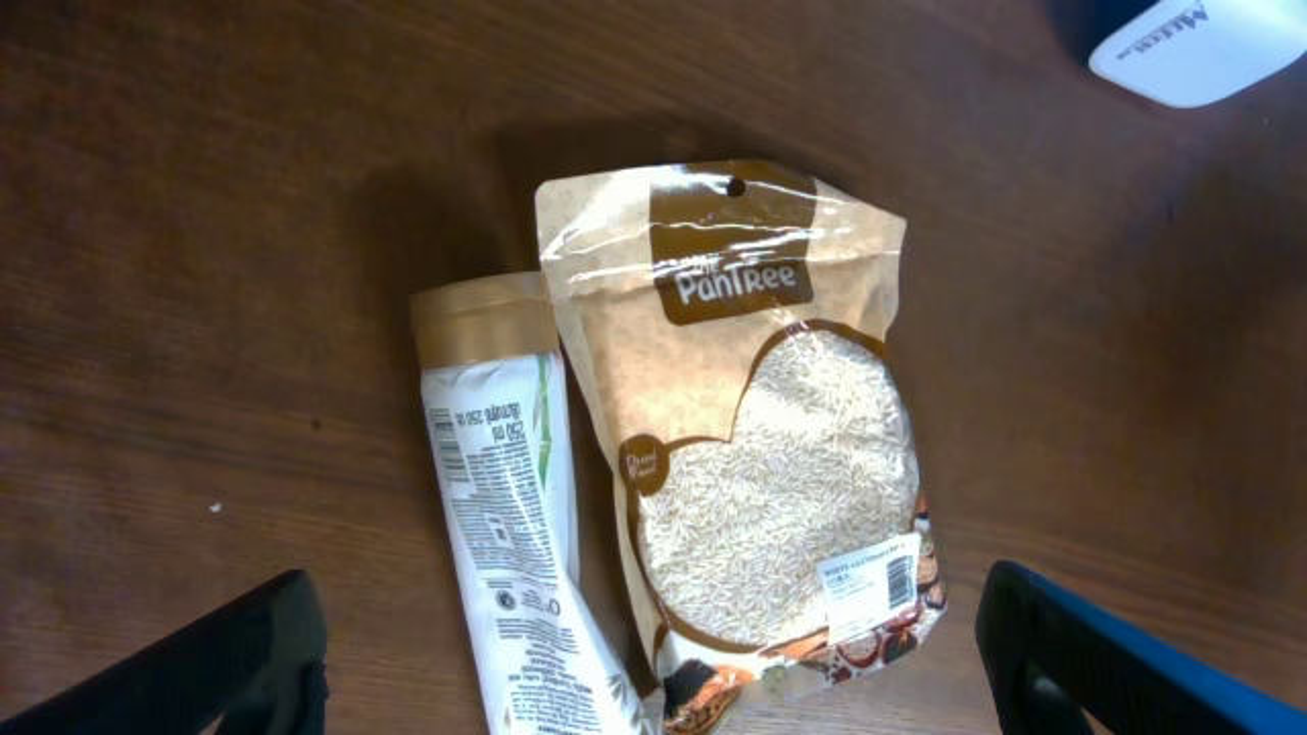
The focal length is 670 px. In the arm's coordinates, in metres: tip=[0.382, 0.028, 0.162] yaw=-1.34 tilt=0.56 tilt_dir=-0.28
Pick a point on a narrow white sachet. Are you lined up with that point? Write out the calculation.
Narrow white sachet: at (501, 533)
Where the gripper would land: (539, 482)
Gap right in the picture: about -0.011 m
Gap up in the picture: about -0.018 m
Picture right, in the arm's axes = (cos(yaw), sin(yaw)) = (cos(-1.34), sin(-1.34)) = (0.229, -0.973)
Picture up, in the arm's axes = (-sin(yaw), cos(yaw)) = (0.973, 0.229)
Move = gap right * picture right + gap up * picture up = -0.011 * (0.229, -0.973) + (-0.018) * (0.973, 0.229) = (-0.020, 0.007) m
Goal = tip + move = (0.382, 0.028) + (-0.020, 0.007) = (0.362, 0.035) m
Distance to move = sqrt((-0.020)^2 + 0.007^2) = 0.021 m
Lined up (within 0.02 m)? 0.021 >= 0.02, so no
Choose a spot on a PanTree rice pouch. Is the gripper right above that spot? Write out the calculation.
PanTree rice pouch: at (756, 450)
Where the gripper would land: (539, 482)
Gap right in the picture: about 0.094 m
Gap up in the picture: about 0.005 m
Picture right, in the arm's axes = (cos(yaw), sin(yaw)) = (cos(-1.34), sin(-1.34)) = (0.229, -0.973)
Picture up, in the arm's axes = (-sin(yaw), cos(yaw)) = (0.973, 0.229)
Move = gap right * picture right + gap up * picture up = 0.094 * (0.229, -0.973) + 0.005 * (0.973, 0.229) = (0.026, -0.090) m
Goal = tip + move = (0.382, 0.028) + (0.026, -0.090) = (0.408, -0.062) m
Distance to move = sqrt(0.026^2 + (-0.090)^2) = 0.094 m
Lined up (within 0.02 m)? 0.094 >= 0.02, so no
